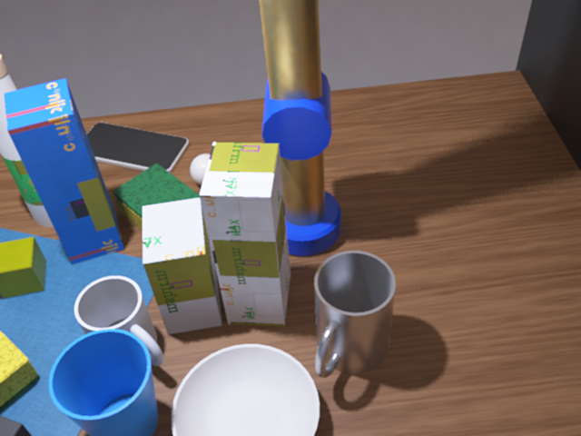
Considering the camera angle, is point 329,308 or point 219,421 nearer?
point 329,308

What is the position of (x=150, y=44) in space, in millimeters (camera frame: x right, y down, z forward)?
(-488, -601, 2262)

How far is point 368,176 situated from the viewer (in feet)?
2.839

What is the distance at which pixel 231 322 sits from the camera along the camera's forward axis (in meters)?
0.716

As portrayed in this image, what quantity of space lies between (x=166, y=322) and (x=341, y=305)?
189 millimetres

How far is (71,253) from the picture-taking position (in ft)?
2.540

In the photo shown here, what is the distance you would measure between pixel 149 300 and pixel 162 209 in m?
0.132

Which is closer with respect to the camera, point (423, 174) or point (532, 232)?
point (532, 232)

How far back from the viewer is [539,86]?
0.943 m

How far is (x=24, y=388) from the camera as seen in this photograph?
2.201 feet

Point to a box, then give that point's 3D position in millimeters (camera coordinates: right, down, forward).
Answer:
(63, 169), at (-240, -51, 687)

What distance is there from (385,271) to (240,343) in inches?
7.17

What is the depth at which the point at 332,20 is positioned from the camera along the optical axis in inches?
90.78

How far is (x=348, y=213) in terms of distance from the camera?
822mm

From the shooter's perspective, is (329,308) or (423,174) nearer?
(329,308)

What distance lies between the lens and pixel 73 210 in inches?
28.75

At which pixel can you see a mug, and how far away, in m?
[353, 331], 0.610 m

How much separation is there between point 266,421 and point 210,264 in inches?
6.55

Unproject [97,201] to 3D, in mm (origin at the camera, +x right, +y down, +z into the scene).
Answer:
(-217, -19, 733)
